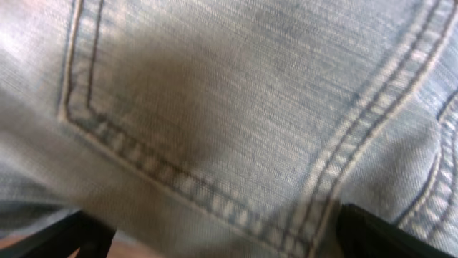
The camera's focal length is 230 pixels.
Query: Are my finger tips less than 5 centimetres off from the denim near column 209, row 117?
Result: Yes.
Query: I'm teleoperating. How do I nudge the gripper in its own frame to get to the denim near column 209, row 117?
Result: 0.7 centimetres left, 3.6 centimetres up and 1.4 centimetres forward.
